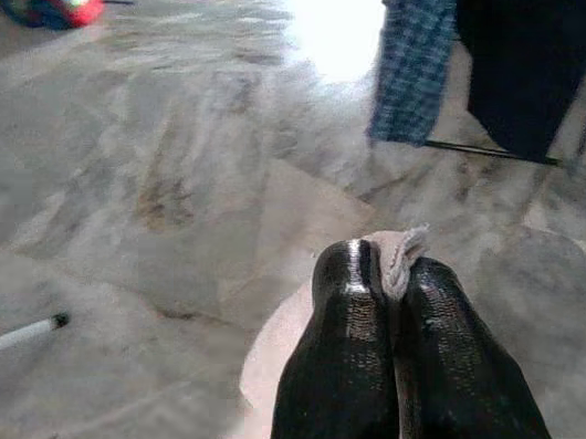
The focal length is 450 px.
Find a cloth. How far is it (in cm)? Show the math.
Location: (418, 34)
Edges: (381, 53), (447, 61)
Size in pixels = sqrt((447 - 381)^2 + (61 - 53)^2) = 66 px
Real size ≈ 8.7 cm
Distance = focal length * real size / size in pixels = 450 * 8.7 / 66 = 59.3 cm
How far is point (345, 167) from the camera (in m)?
1.183
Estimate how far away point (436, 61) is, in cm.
58.1
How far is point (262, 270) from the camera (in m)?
0.954
